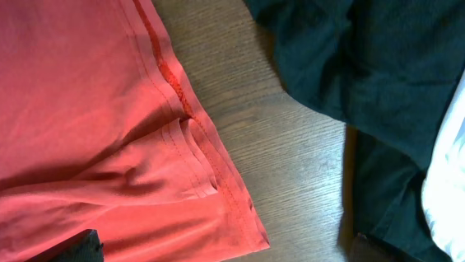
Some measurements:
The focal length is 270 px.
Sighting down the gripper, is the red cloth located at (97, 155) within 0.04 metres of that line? No
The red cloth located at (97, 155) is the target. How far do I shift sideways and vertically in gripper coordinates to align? Left 0.104 metres, then down 0.023 metres
